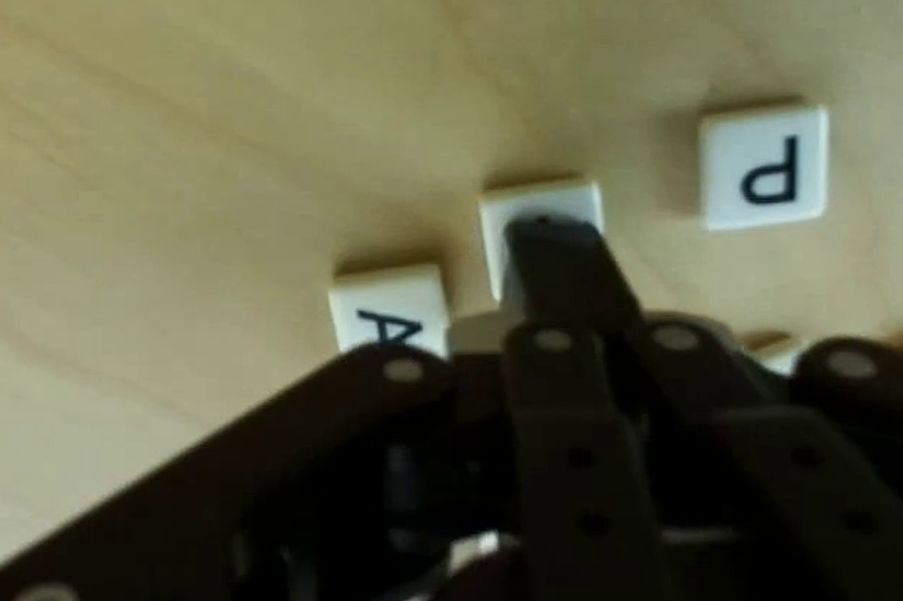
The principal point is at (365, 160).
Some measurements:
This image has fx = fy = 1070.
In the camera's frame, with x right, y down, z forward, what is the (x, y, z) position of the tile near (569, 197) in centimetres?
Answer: (3.2, 0.5, 16.9)
